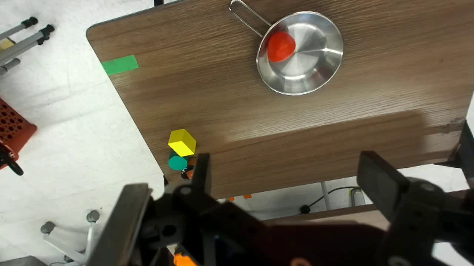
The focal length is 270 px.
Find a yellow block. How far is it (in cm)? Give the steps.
Position in the image: (182, 142)
Edge pixels: (171, 131), (193, 153)
Size in the image = √((193 − 171)² + (153 − 131)²) = 31 px
Physical size ≈ 6.2 cm
Distance from the camera = focal length × physical size ÷ size in the image = 270 × 6.2 ÷ 31 = 54.0 cm
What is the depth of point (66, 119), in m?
1.29
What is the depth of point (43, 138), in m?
1.37
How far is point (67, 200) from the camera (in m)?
1.70
